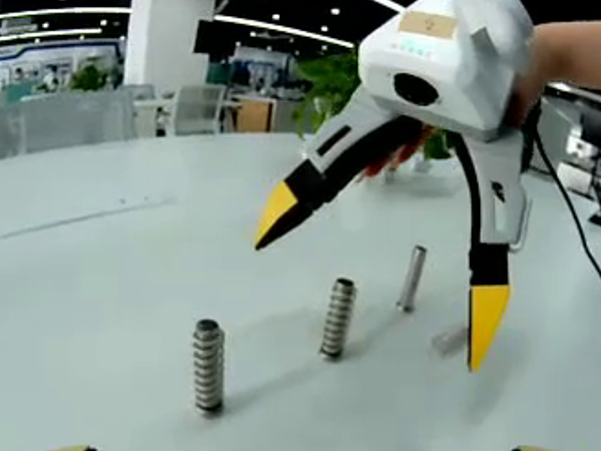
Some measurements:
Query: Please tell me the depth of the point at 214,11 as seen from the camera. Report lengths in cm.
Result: The point at 214,11 sits about 531.7 cm away.
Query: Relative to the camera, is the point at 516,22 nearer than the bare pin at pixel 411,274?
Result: Yes.
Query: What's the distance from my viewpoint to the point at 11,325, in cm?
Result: 23.1 cm from the camera.
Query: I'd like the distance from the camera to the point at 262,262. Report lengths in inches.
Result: About 15.1 in from the camera.
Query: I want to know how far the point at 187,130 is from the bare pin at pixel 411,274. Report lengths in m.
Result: My estimate is 3.185 m.
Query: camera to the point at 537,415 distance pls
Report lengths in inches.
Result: Approximately 8.2 in.
